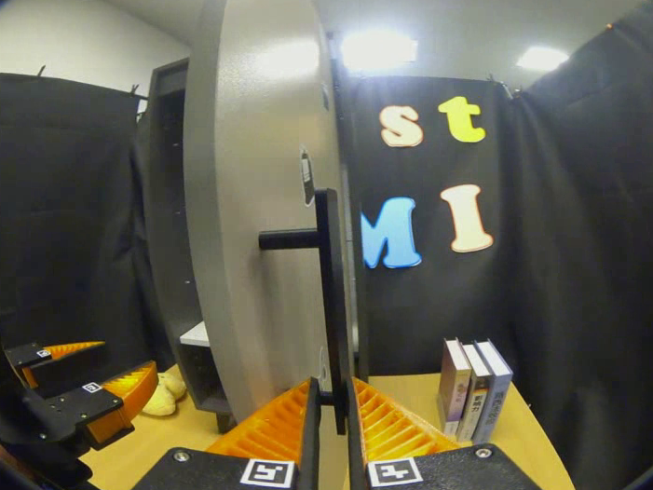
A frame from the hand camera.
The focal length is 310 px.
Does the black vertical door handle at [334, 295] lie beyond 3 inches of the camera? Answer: yes
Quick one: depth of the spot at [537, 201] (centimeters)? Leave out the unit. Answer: 79.3
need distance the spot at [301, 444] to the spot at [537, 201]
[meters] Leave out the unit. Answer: 1.037
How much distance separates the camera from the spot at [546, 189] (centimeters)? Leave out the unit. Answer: 79.2
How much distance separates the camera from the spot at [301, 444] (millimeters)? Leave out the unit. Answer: 73
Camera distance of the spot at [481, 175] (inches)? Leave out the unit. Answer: 32.7
